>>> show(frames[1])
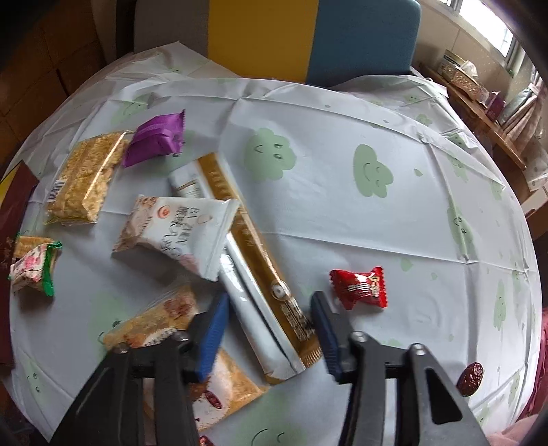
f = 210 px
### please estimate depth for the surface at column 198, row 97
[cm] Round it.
It's 21 centimetres away.

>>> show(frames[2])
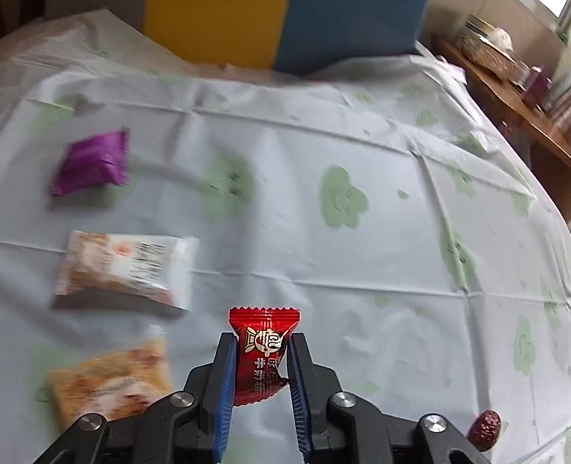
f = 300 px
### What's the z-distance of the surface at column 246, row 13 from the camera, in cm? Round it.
It's 64 centimetres away.

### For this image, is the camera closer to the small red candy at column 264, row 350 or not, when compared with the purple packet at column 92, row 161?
Yes.

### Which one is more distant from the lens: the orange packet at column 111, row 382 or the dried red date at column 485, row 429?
The dried red date, by depth.

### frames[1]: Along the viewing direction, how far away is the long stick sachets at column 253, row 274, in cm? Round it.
About 12 centimetres from the camera.

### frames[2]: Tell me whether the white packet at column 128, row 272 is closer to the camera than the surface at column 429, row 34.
Yes.

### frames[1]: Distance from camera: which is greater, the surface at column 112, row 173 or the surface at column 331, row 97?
The surface at column 331, row 97 is further.

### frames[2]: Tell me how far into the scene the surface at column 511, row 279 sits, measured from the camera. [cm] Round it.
Maybe 26 centimetres.

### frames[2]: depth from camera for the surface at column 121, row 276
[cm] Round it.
Its depth is about 16 centimetres.

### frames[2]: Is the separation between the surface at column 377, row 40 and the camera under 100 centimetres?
Yes.

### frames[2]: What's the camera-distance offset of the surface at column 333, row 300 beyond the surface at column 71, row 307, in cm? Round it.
Roughly 5 centimetres.

